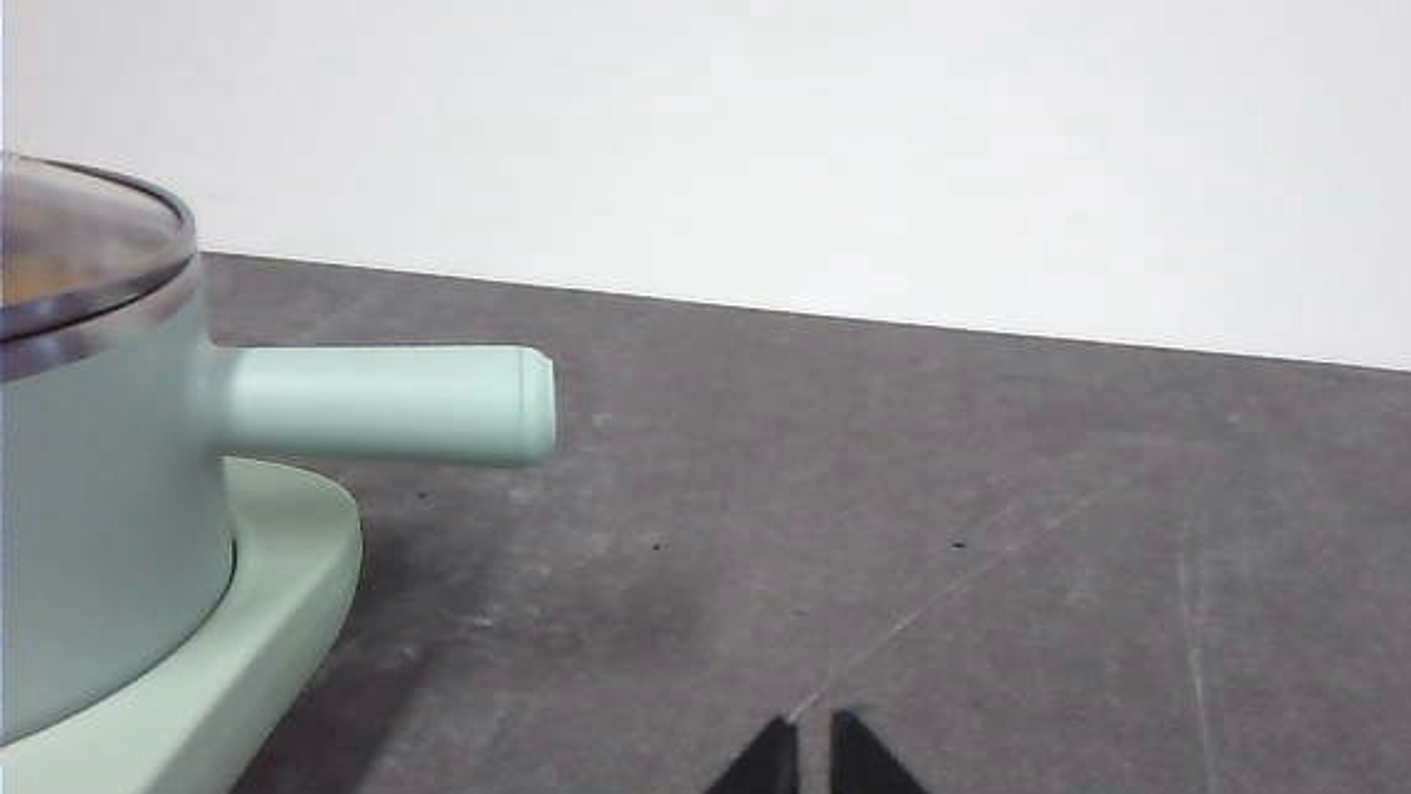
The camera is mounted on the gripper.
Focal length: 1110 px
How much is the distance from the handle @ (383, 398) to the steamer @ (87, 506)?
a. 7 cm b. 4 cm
a.
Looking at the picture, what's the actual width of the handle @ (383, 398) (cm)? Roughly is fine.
3 cm
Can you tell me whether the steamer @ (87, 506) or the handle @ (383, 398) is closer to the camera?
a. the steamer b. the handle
a.
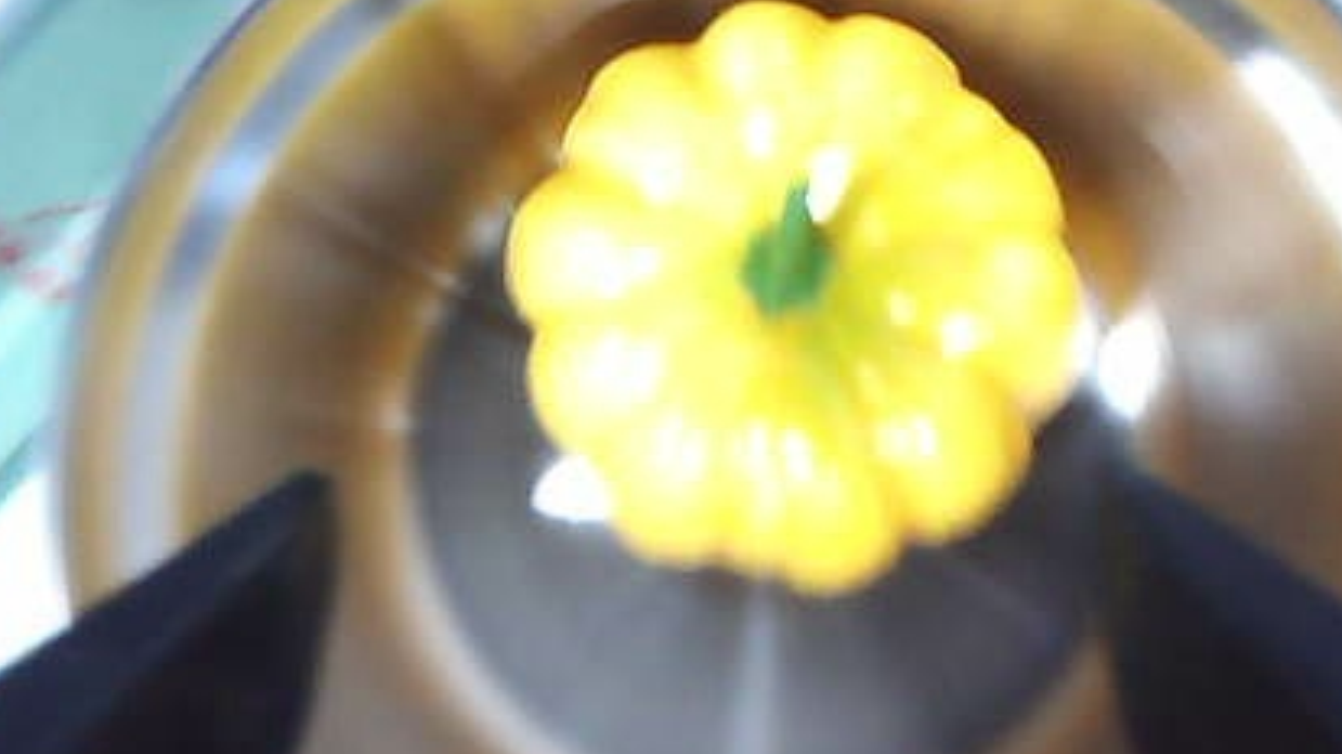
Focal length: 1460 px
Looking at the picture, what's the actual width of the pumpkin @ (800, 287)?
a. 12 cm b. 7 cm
b.
